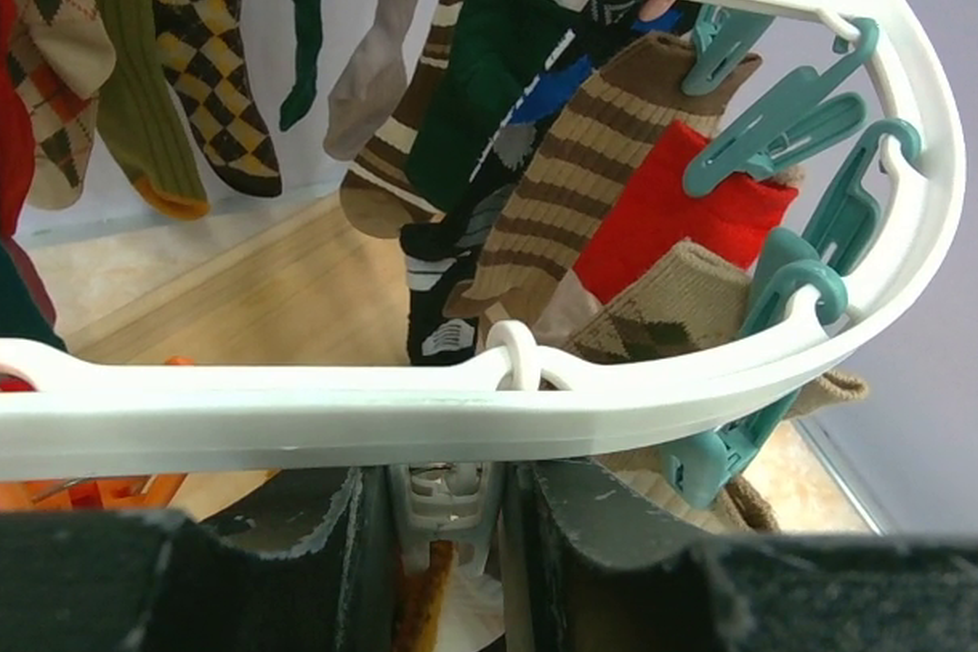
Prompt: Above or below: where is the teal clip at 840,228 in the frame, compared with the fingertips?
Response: above

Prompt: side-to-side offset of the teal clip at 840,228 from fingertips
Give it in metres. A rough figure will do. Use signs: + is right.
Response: 0.09

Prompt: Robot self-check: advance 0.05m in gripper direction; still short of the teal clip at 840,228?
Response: no

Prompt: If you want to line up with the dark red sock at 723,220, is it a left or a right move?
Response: right

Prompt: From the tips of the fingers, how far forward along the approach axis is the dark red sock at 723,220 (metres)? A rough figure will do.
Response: 0.09

